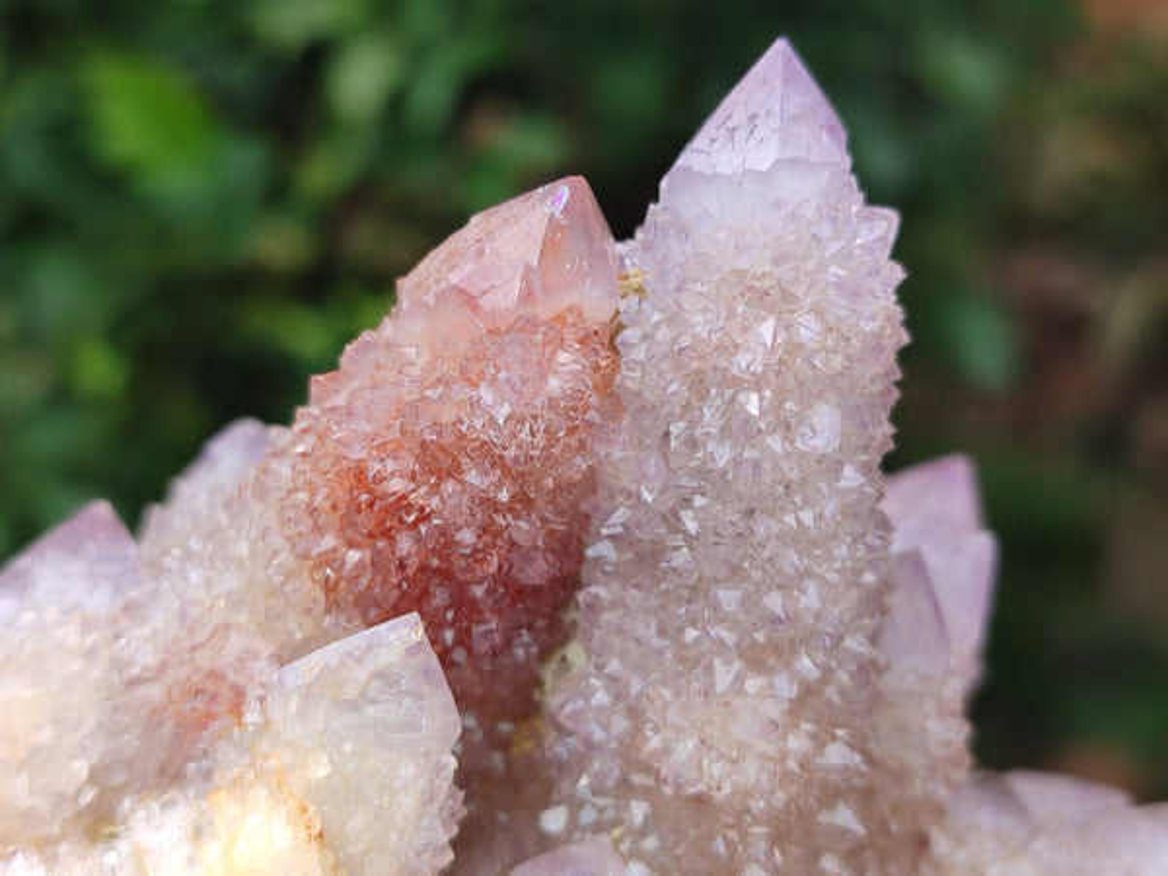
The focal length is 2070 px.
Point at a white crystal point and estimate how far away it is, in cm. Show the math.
Location: (949, 549)
Endpoints: (925, 464), (976, 680)
Span in pixels = √((976 - 925)² + (680 - 464)²) = 222 px
Physical span ≈ 1.8 cm
Depth = focal length · physical span / span in pixels = 2070 · 1.8 / 222 = 16.8 cm
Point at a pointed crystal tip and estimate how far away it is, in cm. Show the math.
Location: (526, 255)
Endpoints: (400, 281), (612, 242)
Span in pixels = √((612 - 400)² + (281 - 242)²) = 216 px
Physical span ≈ 1.4 cm
Depth = focal length · physical span / span in pixels = 2070 · 1.4 / 216 = 13.4 cm
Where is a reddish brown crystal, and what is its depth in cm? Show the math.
Location: (470, 444)
Endpoints: (458, 701), (536, 191)
Span in pixels = √((536 - 458)² + (701 - 191)²) = 516 px
Physical span ≈ 3.4 cm
Depth = focal length · physical span / span in pixels = 2070 · 3.4 / 516 = 13.6 cm
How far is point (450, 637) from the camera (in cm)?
14.0
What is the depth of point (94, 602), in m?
0.145
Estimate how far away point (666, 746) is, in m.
0.135
